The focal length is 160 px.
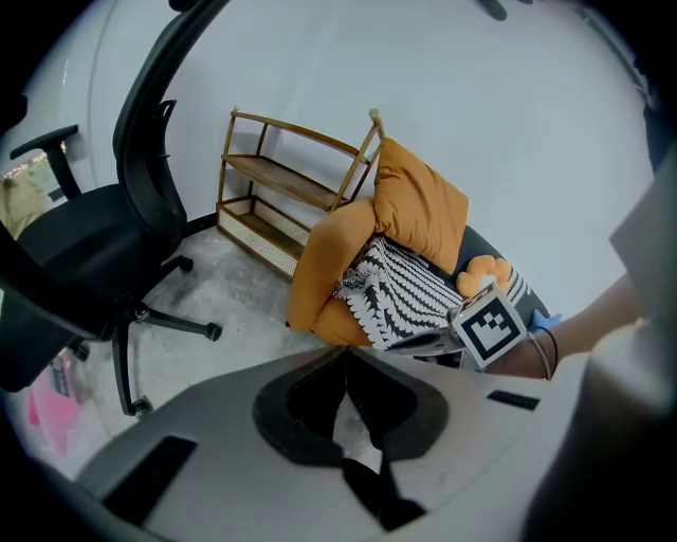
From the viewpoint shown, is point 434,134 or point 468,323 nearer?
point 468,323

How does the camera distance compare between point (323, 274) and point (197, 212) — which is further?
point (197, 212)

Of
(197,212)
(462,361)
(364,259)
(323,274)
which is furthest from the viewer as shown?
(197,212)

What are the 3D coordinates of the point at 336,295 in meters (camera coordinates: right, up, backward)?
(-0.008, -0.065, -0.383)

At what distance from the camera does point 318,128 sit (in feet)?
1.954

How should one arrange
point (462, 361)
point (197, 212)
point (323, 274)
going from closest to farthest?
point (462, 361)
point (323, 274)
point (197, 212)

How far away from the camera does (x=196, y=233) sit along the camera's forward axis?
76.0cm

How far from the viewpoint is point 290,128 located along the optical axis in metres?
0.465

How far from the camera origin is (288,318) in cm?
46.9

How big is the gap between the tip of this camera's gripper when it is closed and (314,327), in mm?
386

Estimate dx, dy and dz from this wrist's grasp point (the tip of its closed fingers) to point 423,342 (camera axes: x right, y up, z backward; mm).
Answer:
(122, -61, -111)

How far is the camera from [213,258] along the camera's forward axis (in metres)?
0.708

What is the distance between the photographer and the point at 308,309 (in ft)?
1.331

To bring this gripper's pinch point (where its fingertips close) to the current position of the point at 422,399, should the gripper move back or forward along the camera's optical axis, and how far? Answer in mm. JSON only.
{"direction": "back", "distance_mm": 63}

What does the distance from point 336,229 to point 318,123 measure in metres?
0.670

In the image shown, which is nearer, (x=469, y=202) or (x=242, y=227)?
(x=469, y=202)

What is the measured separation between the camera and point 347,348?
0.321 feet

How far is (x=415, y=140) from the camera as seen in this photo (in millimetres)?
518

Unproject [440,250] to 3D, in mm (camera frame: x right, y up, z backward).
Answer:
(386, 73, -555)

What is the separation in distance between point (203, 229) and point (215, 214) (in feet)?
0.387

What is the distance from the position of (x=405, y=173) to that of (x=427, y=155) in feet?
0.779

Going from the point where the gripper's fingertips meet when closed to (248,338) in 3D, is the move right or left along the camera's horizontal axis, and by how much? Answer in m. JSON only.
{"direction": "left", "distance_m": 0.367}

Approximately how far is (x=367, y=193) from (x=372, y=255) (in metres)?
0.449

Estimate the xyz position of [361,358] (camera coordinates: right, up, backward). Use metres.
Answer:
(0.012, -0.052, -0.086)

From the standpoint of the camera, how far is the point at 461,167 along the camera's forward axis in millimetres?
512

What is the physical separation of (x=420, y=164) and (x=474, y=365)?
62.0 centimetres

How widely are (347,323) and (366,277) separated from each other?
5.02 inches
